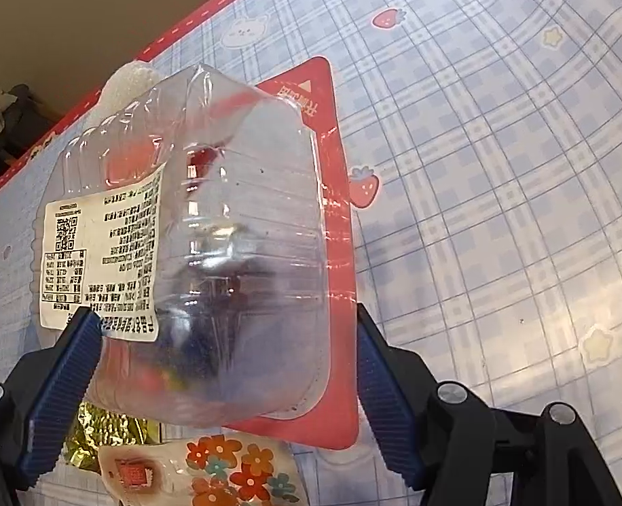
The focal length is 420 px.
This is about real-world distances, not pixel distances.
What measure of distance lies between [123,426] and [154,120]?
0.842 ft

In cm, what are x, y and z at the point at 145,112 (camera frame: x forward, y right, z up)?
(12.0, -5.2, 4.4)

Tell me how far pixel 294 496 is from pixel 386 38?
33.1 cm

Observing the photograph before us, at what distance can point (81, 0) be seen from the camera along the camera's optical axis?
0.981m

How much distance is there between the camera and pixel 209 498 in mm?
228

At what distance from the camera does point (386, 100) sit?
0.287 metres

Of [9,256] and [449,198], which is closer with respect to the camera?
[449,198]

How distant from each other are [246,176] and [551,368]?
0.594 feet

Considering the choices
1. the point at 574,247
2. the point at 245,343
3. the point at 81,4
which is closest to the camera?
the point at 245,343

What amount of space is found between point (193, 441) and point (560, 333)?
0.715ft

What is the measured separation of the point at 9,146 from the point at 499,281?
140.4 centimetres

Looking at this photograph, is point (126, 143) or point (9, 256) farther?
point (9, 256)

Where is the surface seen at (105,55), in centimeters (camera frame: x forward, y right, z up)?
(117.4, -67.7, 66.8)

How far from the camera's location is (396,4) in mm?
311

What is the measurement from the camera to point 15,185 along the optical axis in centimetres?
60.3

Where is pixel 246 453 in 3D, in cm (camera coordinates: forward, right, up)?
(22.6, -3.2, -12.0)

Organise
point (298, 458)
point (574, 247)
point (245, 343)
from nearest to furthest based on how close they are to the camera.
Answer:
point (245, 343), point (574, 247), point (298, 458)

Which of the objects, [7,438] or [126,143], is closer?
[7,438]

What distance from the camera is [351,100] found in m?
0.304

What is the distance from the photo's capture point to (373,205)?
0.266m

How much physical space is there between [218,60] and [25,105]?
3.455 feet

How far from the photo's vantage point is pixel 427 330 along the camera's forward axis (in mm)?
224

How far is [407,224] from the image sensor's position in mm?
251
